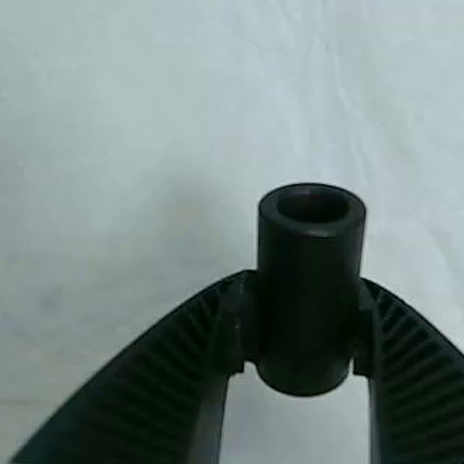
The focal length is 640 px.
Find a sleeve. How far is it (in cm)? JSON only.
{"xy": [309, 269], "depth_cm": 11.3}
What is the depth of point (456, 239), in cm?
17.1
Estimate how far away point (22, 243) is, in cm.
18.2
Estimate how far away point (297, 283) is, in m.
0.115
